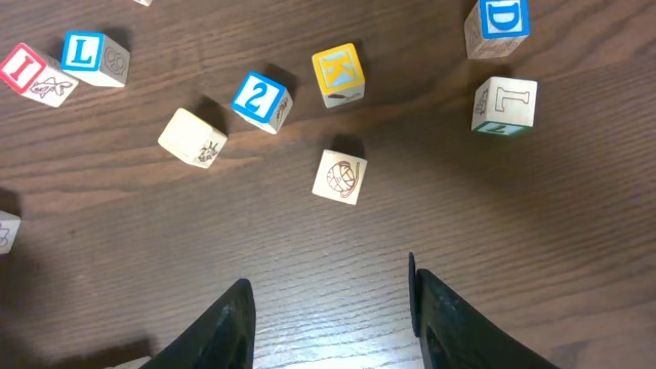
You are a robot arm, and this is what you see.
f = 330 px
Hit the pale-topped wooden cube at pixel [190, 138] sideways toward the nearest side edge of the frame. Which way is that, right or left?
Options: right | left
left

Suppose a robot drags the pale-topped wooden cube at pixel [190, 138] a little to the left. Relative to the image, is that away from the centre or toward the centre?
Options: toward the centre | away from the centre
away from the centre

